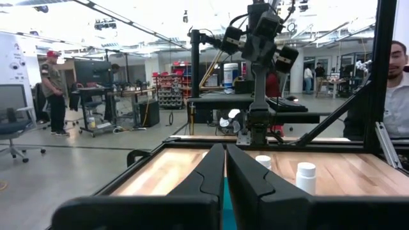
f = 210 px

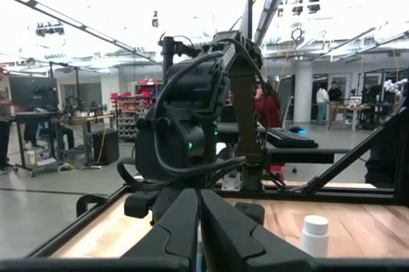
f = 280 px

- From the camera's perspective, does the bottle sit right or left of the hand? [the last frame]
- right
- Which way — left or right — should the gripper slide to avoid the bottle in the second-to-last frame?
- left
